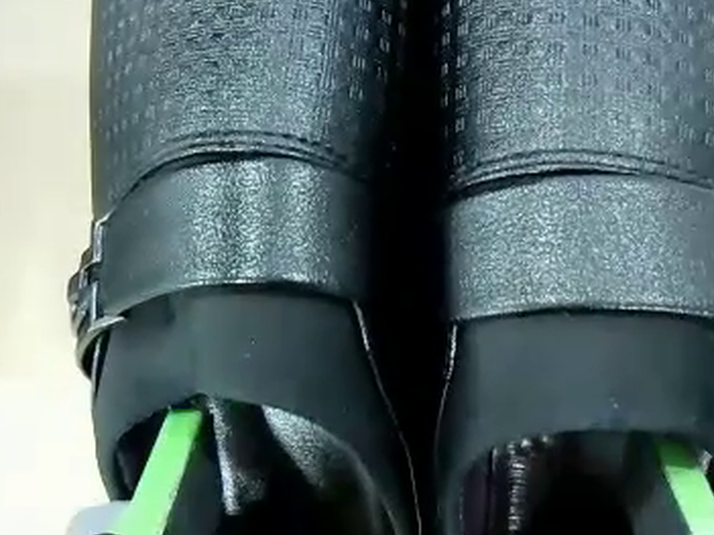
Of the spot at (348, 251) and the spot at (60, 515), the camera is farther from the spot at (60, 515).
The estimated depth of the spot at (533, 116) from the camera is 11.9 centimetres.
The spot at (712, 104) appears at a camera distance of 11.5 centimetres.
